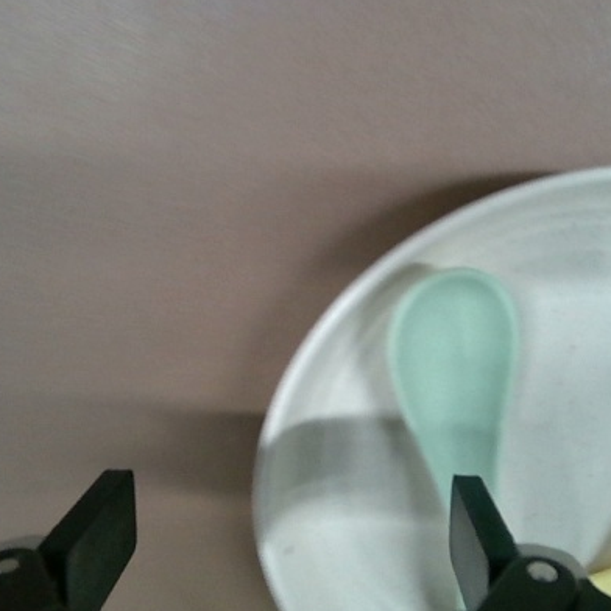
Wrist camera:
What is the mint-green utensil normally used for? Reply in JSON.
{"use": "scooping and eating food"}

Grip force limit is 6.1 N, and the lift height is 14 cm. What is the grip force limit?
The grip force limit is 6.1 N.

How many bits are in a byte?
Eight bits

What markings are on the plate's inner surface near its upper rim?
Faint curved lines

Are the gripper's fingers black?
Yes, the gripper's fingers are black.

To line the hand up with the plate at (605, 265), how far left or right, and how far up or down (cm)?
9.2 cm to the right and 6.7 cm up

